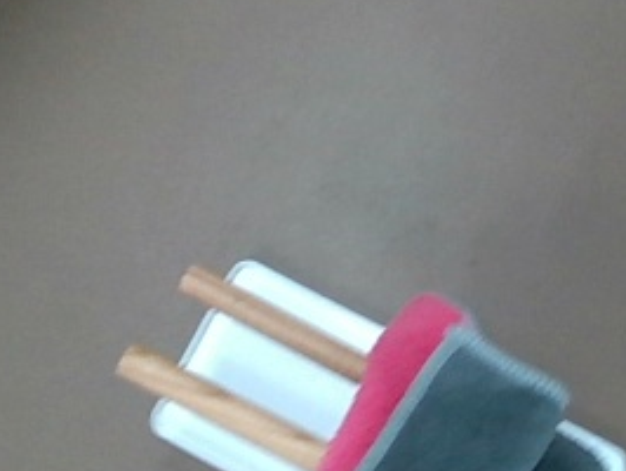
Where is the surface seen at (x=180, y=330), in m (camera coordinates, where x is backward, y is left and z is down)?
(-0.514, 0.073, 0.052)

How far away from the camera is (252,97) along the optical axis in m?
0.536

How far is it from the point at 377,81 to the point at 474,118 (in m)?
0.061

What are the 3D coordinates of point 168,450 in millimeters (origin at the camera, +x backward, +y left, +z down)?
(-503, 77, 115)

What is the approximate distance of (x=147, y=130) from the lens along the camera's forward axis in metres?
0.535

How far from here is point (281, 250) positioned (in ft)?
1.704

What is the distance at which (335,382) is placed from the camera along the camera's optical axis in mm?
501

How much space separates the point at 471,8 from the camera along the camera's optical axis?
54.0cm

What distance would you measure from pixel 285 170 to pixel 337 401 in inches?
5.23

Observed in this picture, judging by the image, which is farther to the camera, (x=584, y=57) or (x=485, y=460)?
(x=584, y=57)

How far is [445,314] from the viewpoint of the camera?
1.329ft

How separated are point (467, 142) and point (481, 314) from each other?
0.099m

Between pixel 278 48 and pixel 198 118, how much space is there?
64 millimetres

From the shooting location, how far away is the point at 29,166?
533 millimetres

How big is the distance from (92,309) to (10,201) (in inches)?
3.15

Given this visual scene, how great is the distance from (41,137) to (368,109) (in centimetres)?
19.2

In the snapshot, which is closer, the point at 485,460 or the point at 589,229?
the point at 485,460

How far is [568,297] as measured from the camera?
0.508m

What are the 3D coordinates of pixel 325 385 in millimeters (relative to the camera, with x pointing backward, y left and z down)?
(-501, -8, 80)

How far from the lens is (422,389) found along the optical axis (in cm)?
36.6
